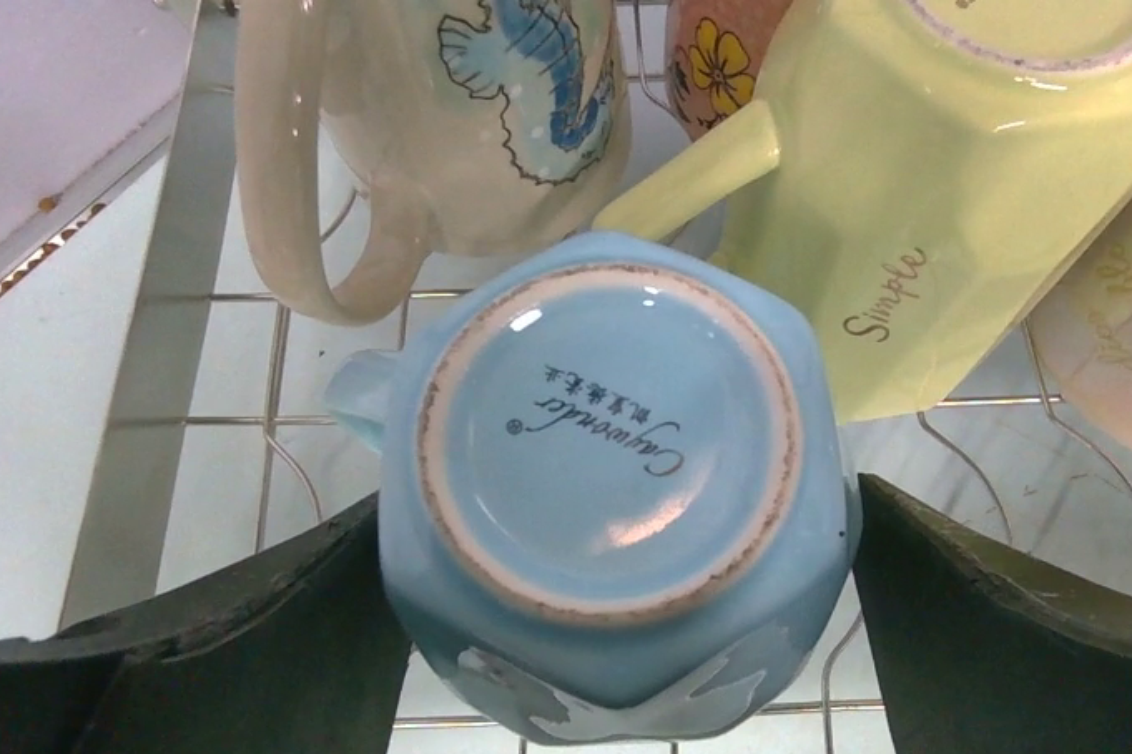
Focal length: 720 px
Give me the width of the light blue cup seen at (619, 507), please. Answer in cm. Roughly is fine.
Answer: The span of the light blue cup seen at (619, 507) from edge to edge is 6 centimetres.
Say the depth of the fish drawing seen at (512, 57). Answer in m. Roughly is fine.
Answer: From where the picture was taken, the fish drawing seen at (512, 57) is about 0.16 metres away.
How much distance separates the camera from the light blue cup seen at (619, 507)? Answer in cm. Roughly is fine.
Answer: The light blue cup seen at (619, 507) appears at a camera distance of 9 centimetres.
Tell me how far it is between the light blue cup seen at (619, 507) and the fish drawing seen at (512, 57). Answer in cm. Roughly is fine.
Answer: The real-world distance between the light blue cup seen at (619, 507) and the fish drawing seen at (512, 57) is approximately 12 centimetres.
